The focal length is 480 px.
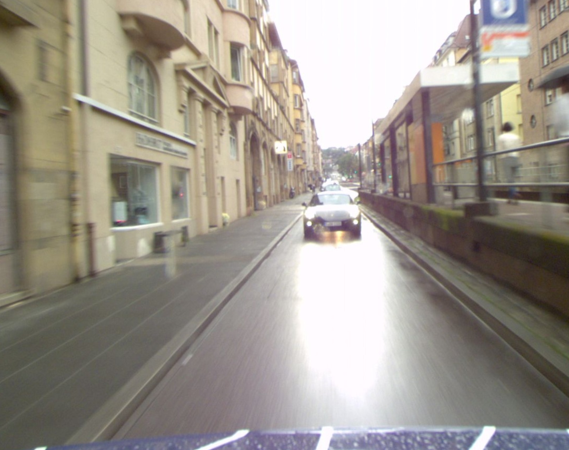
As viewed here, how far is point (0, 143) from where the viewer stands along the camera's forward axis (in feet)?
22.7

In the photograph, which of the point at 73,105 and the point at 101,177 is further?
the point at 101,177

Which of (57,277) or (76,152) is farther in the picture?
(76,152)

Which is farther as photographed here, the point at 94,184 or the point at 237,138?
the point at 237,138

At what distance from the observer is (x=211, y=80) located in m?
16.5

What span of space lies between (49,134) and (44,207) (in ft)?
3.78

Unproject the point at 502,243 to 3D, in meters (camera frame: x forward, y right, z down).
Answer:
(5.40, 2.56, 0.21)

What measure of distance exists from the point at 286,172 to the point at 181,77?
33338mm

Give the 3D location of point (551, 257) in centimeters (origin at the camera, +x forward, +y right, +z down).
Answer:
(422, 246, 30)

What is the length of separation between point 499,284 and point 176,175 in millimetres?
10942

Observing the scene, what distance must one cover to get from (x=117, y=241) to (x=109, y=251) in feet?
3.96

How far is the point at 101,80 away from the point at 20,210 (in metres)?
3.36

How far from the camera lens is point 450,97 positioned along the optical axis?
10.2 metres

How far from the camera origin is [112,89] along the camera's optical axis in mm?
9833

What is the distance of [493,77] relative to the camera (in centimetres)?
944

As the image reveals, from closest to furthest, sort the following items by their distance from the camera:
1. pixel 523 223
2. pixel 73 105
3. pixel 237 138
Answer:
pixel 523 223
pixel 73 105
pixel 237 138

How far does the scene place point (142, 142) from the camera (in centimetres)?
1127

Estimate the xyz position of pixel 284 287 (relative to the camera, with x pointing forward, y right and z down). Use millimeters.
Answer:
(8061, 34, 1013)

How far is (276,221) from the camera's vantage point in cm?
2084

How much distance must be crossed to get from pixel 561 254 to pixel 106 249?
307 inches

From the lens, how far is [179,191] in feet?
48.3

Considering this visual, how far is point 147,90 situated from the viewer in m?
12.2

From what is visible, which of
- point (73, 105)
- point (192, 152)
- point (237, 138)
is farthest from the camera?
point (237, 138)
